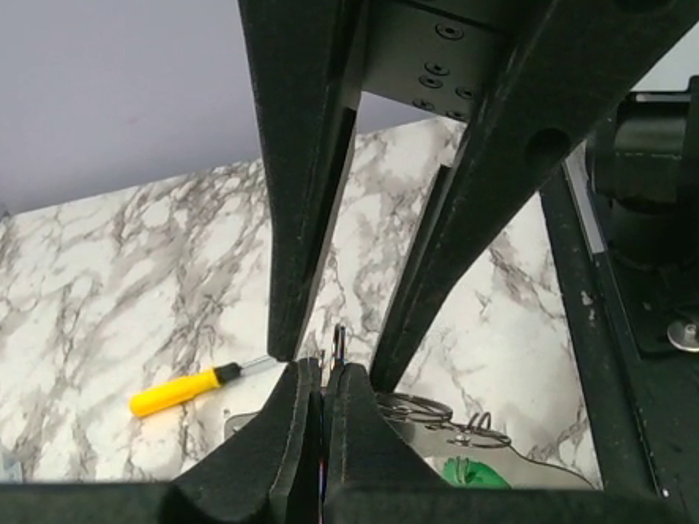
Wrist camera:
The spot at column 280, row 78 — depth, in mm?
Around 112 mm
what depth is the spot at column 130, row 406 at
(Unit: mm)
Around 515 mm
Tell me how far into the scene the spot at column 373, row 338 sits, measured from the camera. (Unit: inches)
Around 19.9 in
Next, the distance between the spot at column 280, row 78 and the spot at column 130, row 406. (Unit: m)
Around 0.464 m
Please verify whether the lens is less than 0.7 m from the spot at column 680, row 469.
Yes
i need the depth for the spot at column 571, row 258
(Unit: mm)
Around 509 mm
